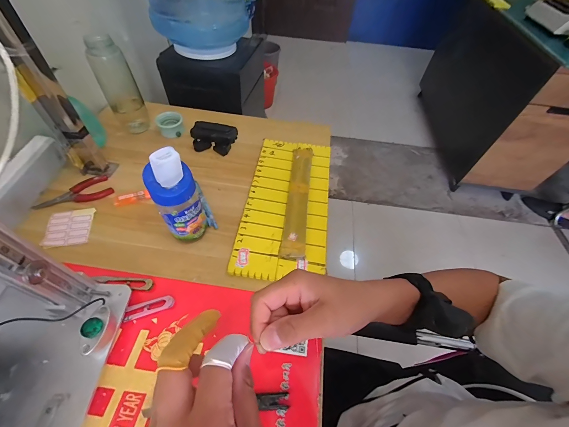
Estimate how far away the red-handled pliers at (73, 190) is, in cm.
48.7
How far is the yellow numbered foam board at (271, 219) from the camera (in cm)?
51.7
